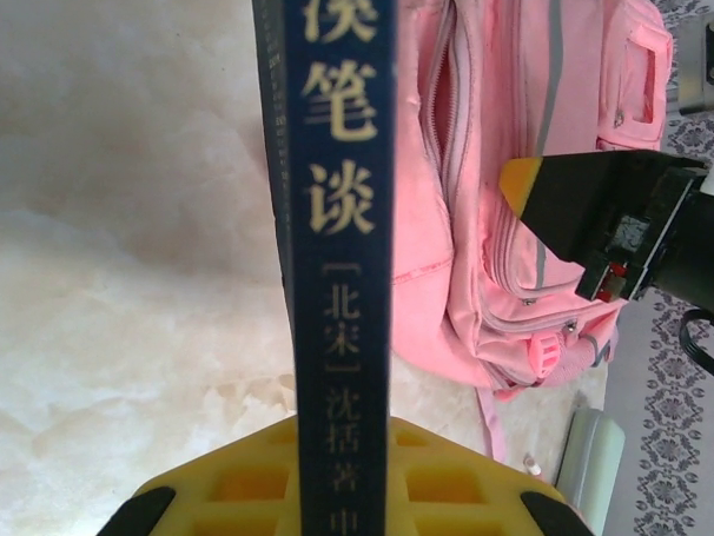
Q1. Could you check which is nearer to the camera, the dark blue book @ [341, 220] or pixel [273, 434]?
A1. The dark blue book @ [341, 220].

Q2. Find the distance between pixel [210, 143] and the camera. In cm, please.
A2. That's 20.8 centimeters.

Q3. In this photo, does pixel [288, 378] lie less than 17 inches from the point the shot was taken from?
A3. Yes.

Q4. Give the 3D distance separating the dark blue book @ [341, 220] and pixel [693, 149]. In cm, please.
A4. Just about 88.7 centimeters.

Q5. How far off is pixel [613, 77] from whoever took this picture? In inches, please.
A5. About 15.3 inches.

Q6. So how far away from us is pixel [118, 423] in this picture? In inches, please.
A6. Pixel [118, 423] sits about 7.2 inches away.

